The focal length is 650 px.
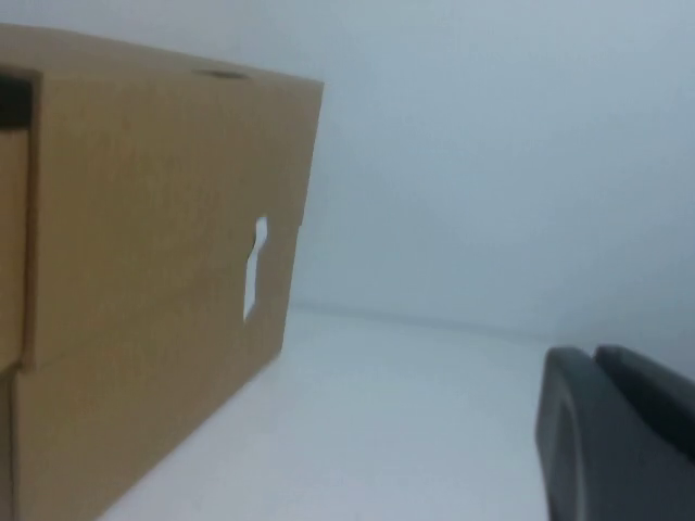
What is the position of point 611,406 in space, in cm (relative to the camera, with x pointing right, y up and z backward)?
(3.6, -1.8, -8.7)

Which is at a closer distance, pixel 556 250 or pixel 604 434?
pixel 604 434

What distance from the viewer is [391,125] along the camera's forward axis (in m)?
0.571

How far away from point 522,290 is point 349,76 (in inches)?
9.96

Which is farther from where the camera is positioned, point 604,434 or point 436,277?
point 436,277

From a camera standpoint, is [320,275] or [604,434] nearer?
[604,434]

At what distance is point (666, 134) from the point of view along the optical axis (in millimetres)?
551

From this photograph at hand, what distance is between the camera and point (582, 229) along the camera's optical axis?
0.589m

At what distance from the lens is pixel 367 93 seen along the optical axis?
1.848 ft

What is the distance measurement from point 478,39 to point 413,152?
0.105m

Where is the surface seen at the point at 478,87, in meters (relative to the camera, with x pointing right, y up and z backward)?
(0.117, 0.152, -0.552)

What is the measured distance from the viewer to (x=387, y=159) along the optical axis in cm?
58.3

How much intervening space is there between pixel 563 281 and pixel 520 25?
0.230 metres

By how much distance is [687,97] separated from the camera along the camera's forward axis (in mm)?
538

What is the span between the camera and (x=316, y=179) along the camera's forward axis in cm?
59.6

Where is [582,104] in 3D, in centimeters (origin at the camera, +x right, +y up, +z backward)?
(20.2, 13.6, -54.9)

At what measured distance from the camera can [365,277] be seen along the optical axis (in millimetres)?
628

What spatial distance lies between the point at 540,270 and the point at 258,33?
0.327m

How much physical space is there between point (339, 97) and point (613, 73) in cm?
22.4

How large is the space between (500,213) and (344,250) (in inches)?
5.74

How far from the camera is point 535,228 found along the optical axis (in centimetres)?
59.2
